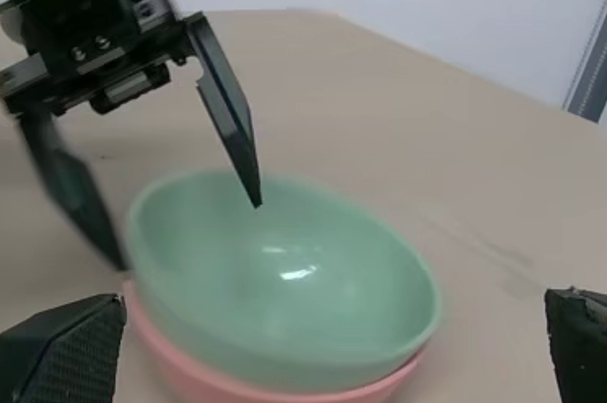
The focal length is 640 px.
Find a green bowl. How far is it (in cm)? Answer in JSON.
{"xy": [277, 312], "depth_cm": 30.4}
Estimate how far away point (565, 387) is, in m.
0.093
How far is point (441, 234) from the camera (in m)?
0.414
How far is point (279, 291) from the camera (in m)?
0.313
